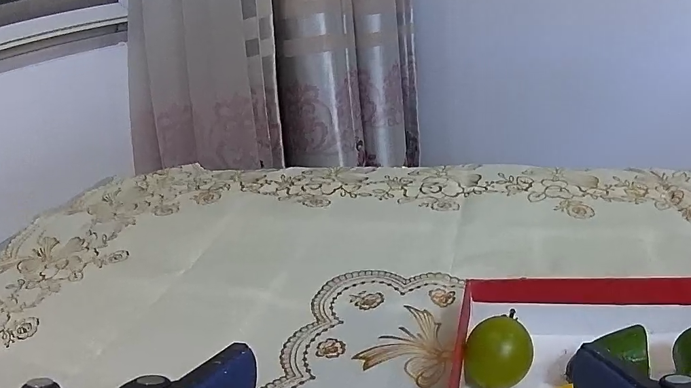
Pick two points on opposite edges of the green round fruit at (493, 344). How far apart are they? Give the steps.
True size ≈ 3.5 cm
Opposite edges: (485, 319), (507, 387)
Apparent size = sqrt((507 - 485)^2 + (387 - 319)^2) = 71 px
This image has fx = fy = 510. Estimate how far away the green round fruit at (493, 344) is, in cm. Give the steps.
Distance from the camera = focal length * true size / apparent size = 510 * 3.5 / 71 = 25.1 cm
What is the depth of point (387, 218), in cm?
43.5
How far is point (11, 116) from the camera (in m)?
0.62
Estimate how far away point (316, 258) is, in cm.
37.6
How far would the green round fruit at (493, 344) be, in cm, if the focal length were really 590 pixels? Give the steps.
Distance from the camera = focal length * true size / apparent size = 590 * 3.5 / 71 = 29.1 cm
